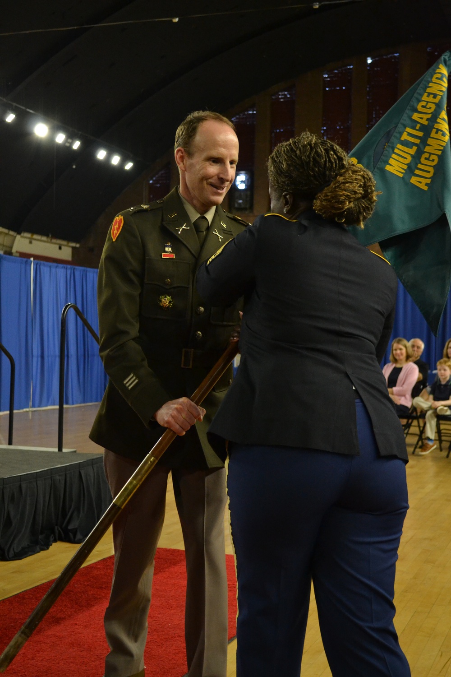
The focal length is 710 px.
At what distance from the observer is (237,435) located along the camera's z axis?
141 centimetres

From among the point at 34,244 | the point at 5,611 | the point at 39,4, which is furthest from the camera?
the point at 34,244

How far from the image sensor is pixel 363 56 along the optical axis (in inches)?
533

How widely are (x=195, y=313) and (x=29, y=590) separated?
1.98m

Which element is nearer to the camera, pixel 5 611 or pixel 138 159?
pixel 5 611

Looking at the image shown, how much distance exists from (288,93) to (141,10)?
4670 millimetres

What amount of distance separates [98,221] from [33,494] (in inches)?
455

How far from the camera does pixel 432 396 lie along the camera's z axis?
29.4ft

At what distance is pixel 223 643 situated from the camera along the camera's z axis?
76.4 inches

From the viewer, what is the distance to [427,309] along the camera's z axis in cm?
221

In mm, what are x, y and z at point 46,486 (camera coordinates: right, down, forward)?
(-1015, 836, 4020)

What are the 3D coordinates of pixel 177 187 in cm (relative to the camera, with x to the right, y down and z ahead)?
(-14, -45, 212)

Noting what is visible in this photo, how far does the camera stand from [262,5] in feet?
35.5

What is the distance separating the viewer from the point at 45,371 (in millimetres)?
11773

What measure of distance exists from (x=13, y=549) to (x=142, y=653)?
77.4 inches

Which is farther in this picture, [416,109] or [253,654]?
[416,109]

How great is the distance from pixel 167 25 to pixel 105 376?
6316 millimetres

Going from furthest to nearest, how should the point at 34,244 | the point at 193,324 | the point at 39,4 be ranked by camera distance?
1. the point at 34,244
2. the point at 39,4
3. the point at 193,324

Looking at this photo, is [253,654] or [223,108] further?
[223,108]

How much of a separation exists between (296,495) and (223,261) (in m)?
0.50

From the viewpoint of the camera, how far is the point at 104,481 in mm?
4457

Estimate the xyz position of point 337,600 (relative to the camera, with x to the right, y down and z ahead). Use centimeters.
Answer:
(22, 52, 141)

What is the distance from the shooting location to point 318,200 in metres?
1.43
